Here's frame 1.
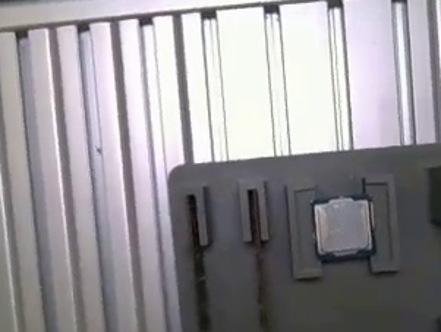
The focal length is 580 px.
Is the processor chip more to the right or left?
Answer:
right
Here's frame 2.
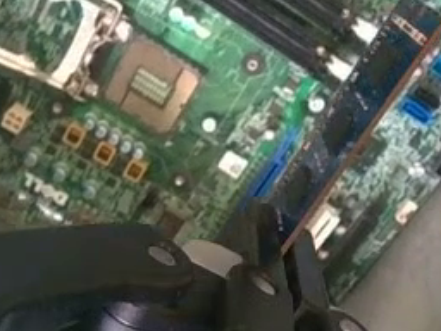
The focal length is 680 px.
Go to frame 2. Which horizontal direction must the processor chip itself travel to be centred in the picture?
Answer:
right
